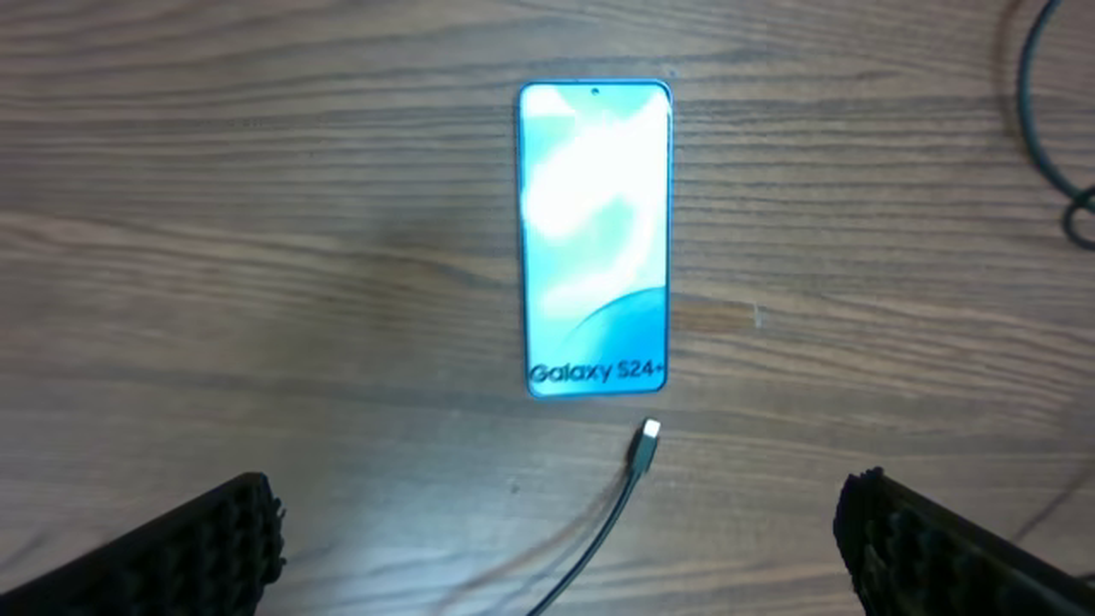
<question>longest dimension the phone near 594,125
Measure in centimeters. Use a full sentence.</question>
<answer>Based on the photo, the length of the phone near 594,125 is estimated at 15.6 cm.</answer>
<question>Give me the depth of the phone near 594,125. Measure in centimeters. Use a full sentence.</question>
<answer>The phone near 594,125 lies at roughly 26.8 cm from the camera.</answer>
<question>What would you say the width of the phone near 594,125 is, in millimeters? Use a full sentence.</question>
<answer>To fit around the phone near 594,125, the fingers should spread 74 mm.</answer>
